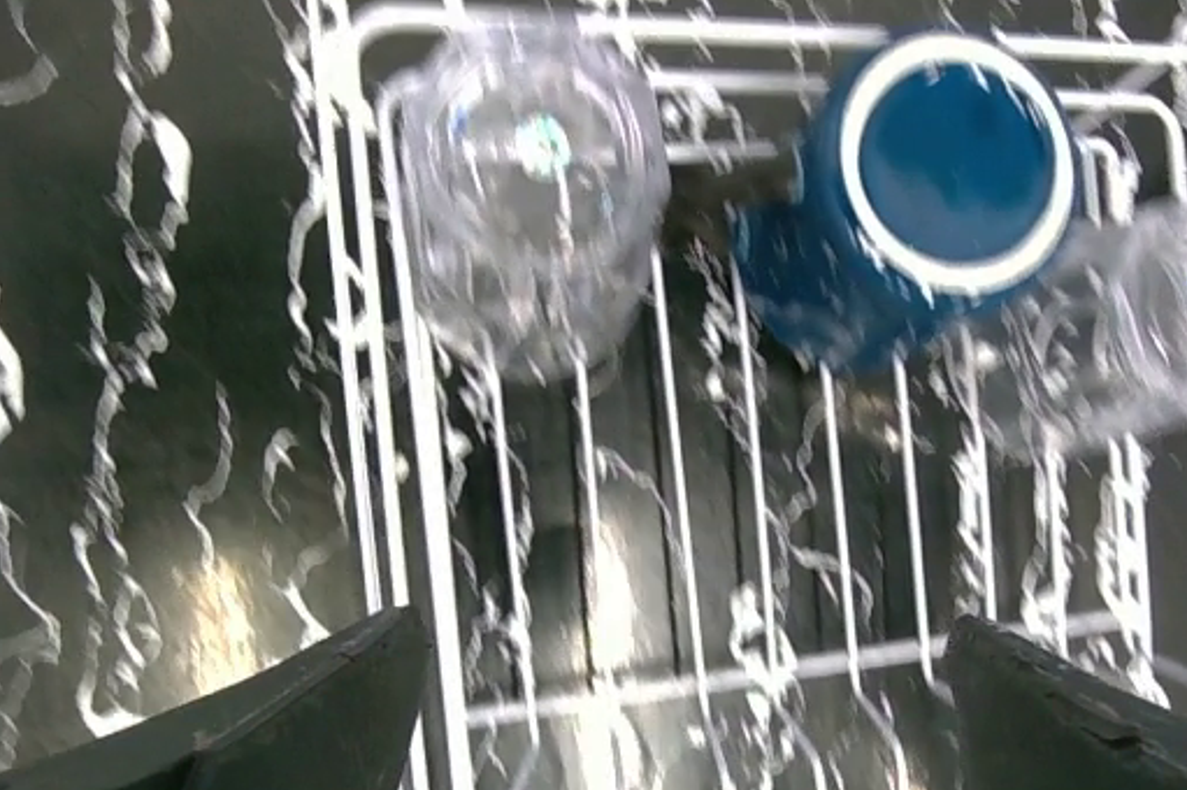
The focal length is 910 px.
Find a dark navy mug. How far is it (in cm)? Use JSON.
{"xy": [934, 196], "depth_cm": 25.2}
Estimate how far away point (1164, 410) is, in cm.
27.4
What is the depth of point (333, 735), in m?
0.111
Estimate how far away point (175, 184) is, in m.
0.292
